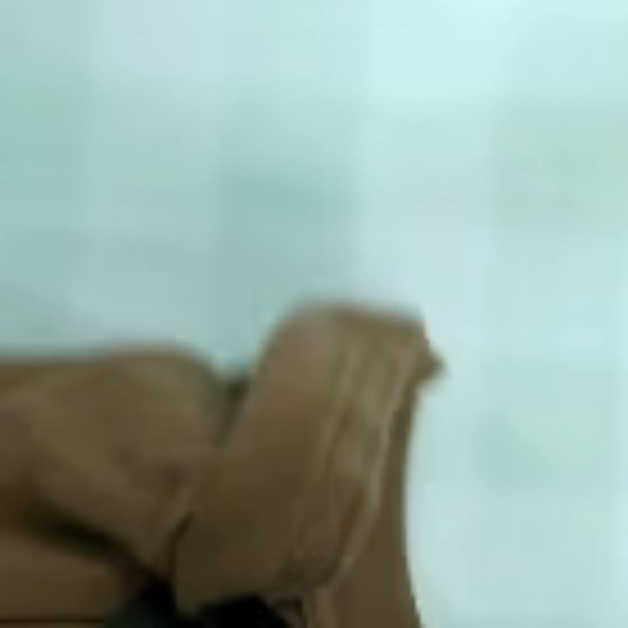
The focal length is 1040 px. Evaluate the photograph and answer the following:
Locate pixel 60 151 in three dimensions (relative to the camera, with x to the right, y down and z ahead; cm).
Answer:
(-7.5, -4.9, 30.7)

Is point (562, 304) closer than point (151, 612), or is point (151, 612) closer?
point (151, 612)

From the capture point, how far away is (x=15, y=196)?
30.3 cm

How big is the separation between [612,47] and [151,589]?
23.3cm

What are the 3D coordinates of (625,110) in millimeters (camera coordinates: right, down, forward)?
(91, -60, 329)

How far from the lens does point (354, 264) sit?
31.2 centimetres

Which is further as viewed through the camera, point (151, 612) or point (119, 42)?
point (119, 42)

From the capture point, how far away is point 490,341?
1.029ft

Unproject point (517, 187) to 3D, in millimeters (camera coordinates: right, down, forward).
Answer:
(60, -37, 322)

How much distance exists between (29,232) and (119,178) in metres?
0.031

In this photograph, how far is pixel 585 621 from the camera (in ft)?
1.019

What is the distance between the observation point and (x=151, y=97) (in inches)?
12.32

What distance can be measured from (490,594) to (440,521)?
0.025 metres

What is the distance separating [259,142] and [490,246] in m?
0.075

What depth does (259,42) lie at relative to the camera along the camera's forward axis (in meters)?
0.321

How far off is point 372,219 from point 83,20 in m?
0.106

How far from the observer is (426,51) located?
0.326 m

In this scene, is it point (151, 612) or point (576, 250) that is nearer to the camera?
point (151, 612)

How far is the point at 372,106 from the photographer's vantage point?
0.321 meters

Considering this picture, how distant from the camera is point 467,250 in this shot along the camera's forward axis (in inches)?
12.48

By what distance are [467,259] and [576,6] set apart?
3.33 inches
